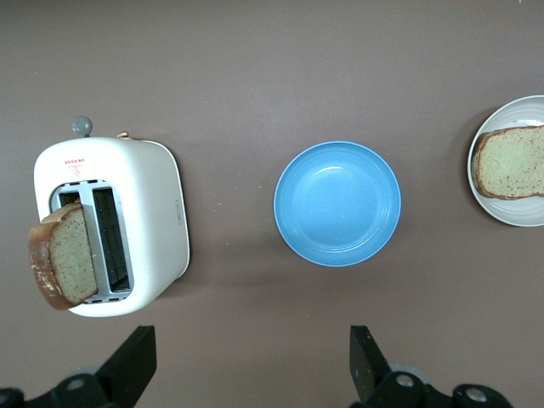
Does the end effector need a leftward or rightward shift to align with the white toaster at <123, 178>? Left
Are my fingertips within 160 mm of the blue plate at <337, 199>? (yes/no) No
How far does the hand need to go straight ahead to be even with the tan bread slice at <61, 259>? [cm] 17.9 cm
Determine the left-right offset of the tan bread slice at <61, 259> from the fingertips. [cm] Left by 21.4 cm
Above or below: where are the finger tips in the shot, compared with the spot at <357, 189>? Below
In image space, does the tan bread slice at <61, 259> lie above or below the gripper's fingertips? Above
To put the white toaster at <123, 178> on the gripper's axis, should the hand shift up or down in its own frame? Up
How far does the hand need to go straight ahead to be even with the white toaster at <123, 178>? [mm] 230 mm
